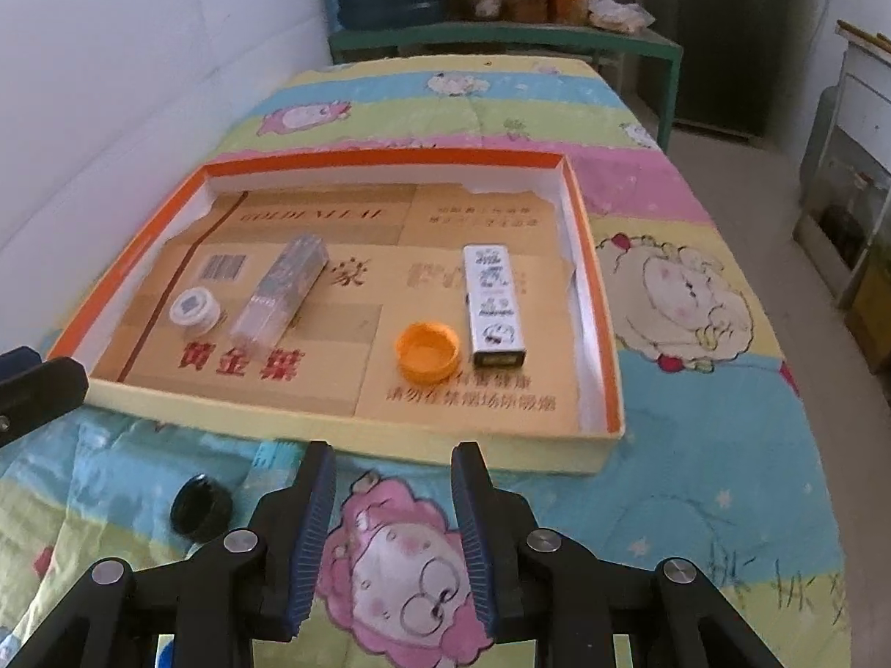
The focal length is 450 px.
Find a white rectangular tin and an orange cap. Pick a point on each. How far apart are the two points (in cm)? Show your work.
White rectangular tin: pixel (495, 294), depth: about 22.7 cm
Orange cap: pixel (429, 353), depth: about 21.9 cm
Offset in the image plane: about 4.5 cm
Depth offset = 22.7 - 21.9 = 0.8 cm
Total distance = sqrt(offset in the image plane^2 + depth offset^2) = sqrt(4.5^2 + 0.8^2) = 4.6 cm
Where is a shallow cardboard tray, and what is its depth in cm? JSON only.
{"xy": [600, 305], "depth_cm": 19.7}
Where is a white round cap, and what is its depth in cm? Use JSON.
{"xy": [194, 310], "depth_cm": 24.3}
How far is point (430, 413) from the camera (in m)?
0.200
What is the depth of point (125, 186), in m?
0.359
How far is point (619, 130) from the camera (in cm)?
39.7
